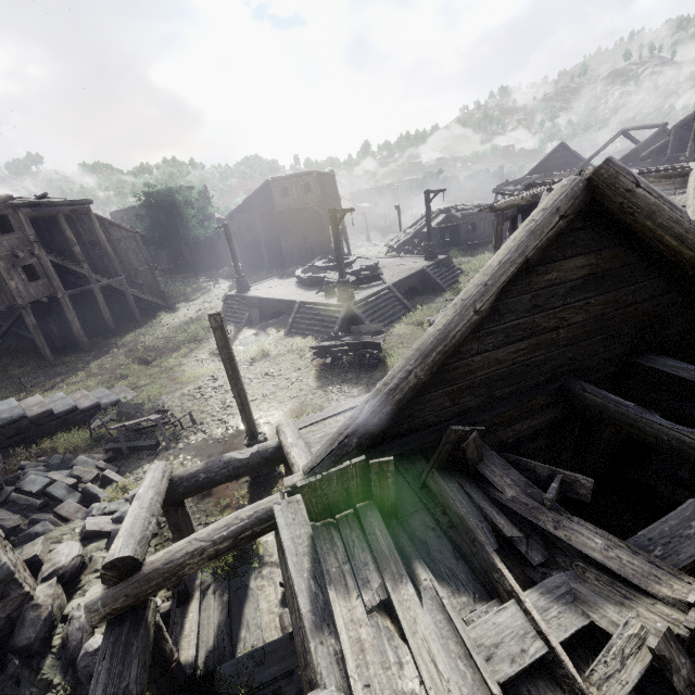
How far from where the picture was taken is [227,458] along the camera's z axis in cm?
657

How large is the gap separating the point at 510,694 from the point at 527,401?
366 centimetres

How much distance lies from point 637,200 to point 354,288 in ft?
55.8

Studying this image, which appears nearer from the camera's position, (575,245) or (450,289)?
(575,245)

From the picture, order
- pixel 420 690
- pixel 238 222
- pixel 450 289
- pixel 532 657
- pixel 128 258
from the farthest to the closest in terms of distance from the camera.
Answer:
pixel 238 222
pixel 128 258
pixel 450 289
pixel 532 657
pixel 420 690

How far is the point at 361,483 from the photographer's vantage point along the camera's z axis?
3.87 metres

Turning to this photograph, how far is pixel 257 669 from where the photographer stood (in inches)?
209

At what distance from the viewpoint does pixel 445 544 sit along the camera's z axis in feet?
12.2

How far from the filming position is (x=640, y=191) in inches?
162

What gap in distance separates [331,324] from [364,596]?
15918mm

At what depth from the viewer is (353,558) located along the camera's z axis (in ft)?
11.2

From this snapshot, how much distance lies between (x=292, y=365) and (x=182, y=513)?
9.92 meters

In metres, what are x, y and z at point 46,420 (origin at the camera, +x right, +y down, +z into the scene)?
(-11.67, 2.84, 13.45)

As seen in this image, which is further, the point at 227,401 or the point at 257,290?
the point at 257,290

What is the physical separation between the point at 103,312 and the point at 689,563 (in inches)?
1196

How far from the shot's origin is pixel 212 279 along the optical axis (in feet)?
128

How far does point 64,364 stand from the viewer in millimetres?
21234

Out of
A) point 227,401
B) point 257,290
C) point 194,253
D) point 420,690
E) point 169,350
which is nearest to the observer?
point 420,690

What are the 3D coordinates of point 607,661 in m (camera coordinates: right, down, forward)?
(1.90, 2.29, 2.53)

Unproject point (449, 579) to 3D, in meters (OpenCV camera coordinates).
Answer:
(0.99, 2.26, 3.39)

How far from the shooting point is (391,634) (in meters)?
2.78

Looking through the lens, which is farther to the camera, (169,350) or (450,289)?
(450,289)

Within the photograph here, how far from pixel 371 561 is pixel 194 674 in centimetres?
444
